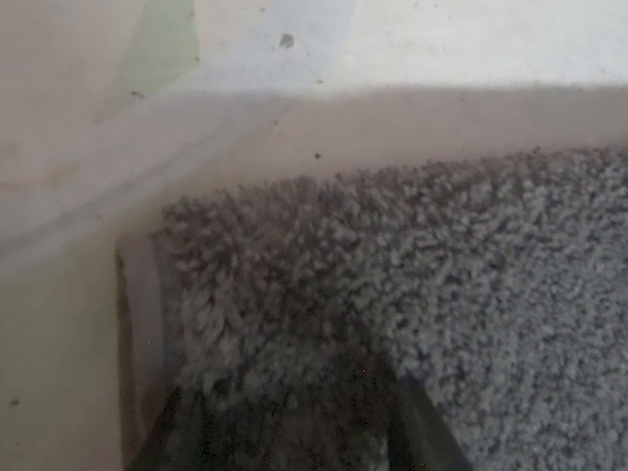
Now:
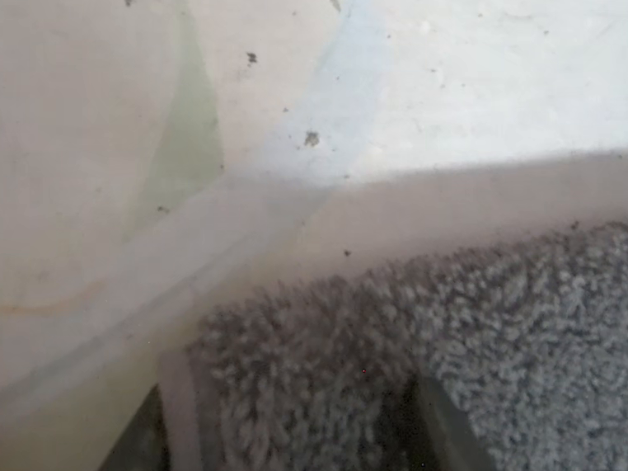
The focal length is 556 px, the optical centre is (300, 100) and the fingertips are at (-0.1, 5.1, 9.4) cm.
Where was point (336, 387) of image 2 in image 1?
[293, 277]
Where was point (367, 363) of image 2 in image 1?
[327, 252]
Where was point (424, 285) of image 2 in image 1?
[391, 189]
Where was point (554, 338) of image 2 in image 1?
[519, 241]
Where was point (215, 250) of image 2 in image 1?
[188, 140]
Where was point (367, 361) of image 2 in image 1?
[327, 251]
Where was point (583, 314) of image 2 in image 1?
[545, 221]
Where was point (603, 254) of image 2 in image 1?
[564, 170]
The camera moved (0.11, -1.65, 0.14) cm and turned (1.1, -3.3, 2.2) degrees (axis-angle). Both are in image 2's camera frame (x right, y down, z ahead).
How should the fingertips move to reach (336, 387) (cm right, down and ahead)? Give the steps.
Same point in image 1: (293, 277)
Lens distortion: small
With the camera's turn undone = (293, 277) rotated by (-1.1, 3.3, -2.2) degrees = (332, 289)
Parallax in y = 289 − 387 = -98 px
Pixels from centre = 289 − 100 = 189 px
Depth = (focal length × move down − pixels from centre × move ahead) / parallax = (556 × (-1.65) − 189 × 0.14) / (-98) = (-917.4 − 26.46) / (-98) = -943.86 / (-98) = 9.6 cm
Right of the camera ≈ 0.6 cm
Down from the camera ≈ 4.7 cm
Offset = (right, down, depth) − fingertips = (0.6, 4.7, 9.6) − (-0.1, 5.1, 9.4) = (0.7, -0.4, 0.2) cm
Between the fingers? yes
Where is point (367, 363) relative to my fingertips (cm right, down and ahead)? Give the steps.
Same point in image 1: (327, 252)
Lens distortion: small
With the camera's turn undone = (327, 252) rotated by (-1.1, 3.3, -2.2) degrees = (366, 263)
Parallax in y = 263 − 363 = -100 px
Pixels from centre = 263 − 100 = 163 px
Depth = (focal length × move down − pixels from centre × move ahead) / parallax = (556 × (-1.65) − 163 × 0.14) / (-100) = (-917.4 − 22.82) / (-100) = -940.22 / (-100) = 9.4 cm
Right of the camera ≈ 1.1 cm
Down from the camera ≈ 4.2 cm
Offset = (right, down, depth) − fingertips = (1.1, 4.2, 9.4) − (-0.1, 5.1, 9.4) = (1.2, -0.9, 0.0) cm
Between the fingers? yes
